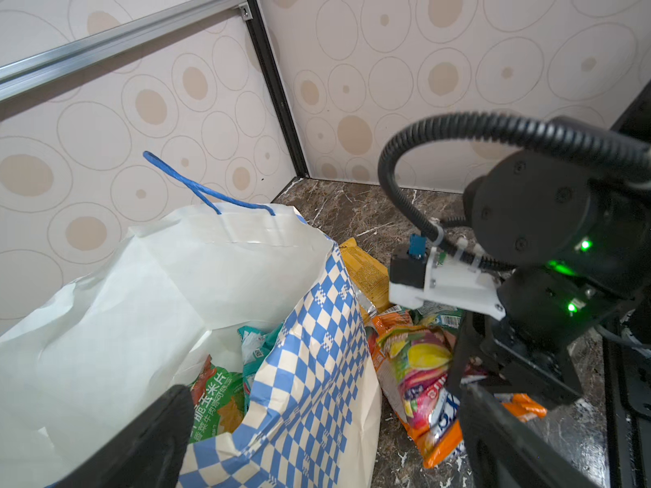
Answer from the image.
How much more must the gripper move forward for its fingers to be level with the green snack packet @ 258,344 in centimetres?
22.9
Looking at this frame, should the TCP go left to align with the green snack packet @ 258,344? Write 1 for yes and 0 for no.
1
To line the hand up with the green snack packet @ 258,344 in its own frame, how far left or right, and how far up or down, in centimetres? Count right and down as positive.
[-10.0, 21.3]
